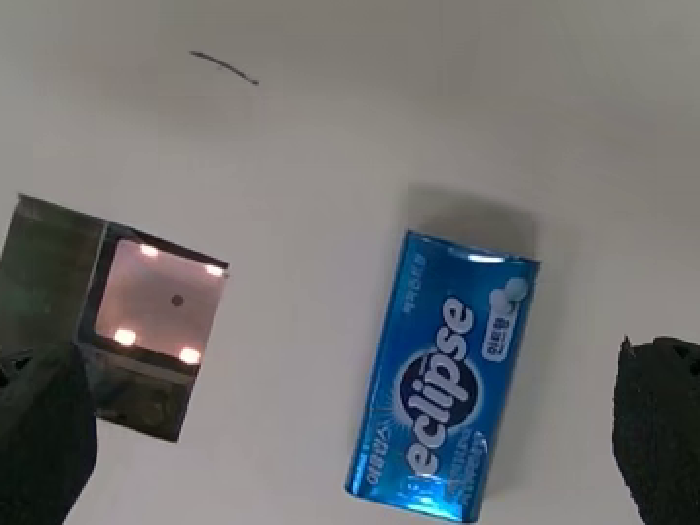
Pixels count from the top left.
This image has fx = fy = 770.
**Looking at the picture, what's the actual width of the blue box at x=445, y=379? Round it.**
4 cm.

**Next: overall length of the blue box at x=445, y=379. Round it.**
7 cm.

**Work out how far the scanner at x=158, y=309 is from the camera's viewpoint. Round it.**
23 cm.

